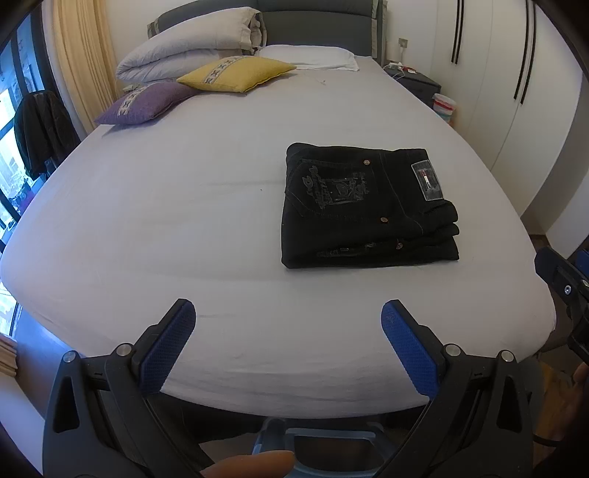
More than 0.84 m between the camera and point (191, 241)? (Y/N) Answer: N
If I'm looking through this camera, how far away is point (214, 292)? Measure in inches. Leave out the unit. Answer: 11.9
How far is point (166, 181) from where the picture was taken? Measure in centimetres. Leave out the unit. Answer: 46.6
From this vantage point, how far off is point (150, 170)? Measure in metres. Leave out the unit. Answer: 0.505
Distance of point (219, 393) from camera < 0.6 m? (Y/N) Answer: Y
